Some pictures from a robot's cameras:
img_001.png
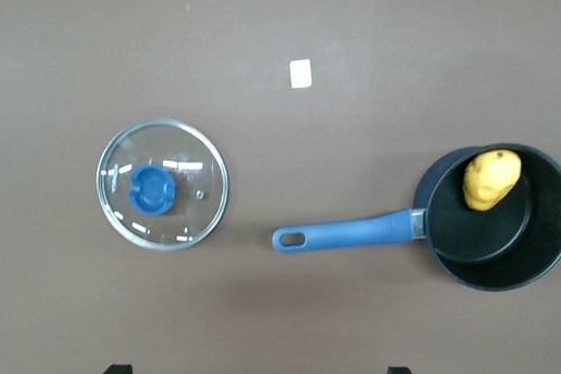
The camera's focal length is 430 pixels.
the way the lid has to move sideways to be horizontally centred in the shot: right.
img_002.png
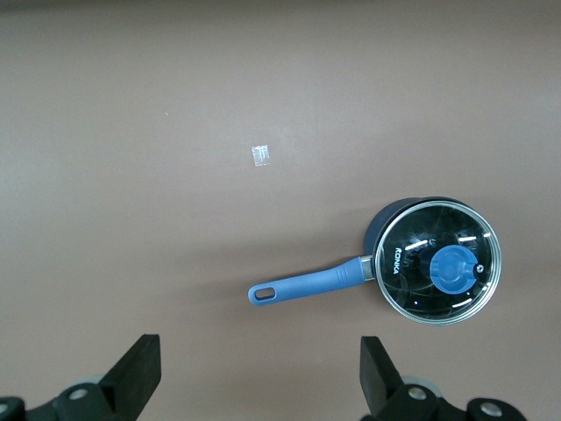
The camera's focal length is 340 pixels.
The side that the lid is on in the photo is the right.
